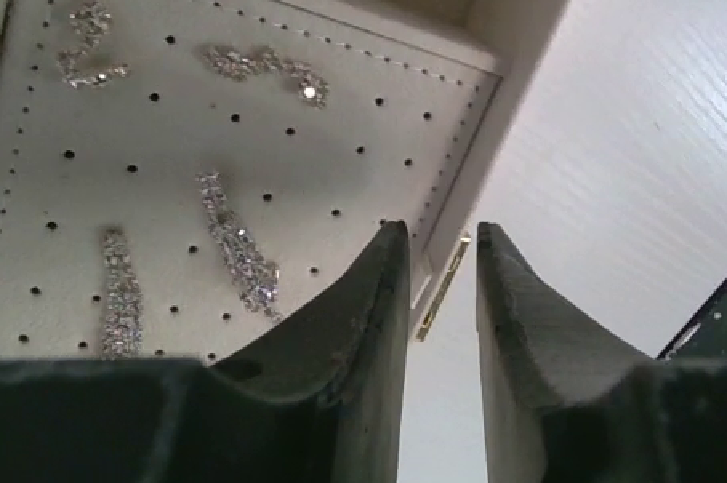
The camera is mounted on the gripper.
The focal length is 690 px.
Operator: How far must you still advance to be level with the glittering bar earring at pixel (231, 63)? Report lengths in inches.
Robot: 0.8 in.
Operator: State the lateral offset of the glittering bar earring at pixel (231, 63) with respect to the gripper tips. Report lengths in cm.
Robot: Left: 4.2 cm.
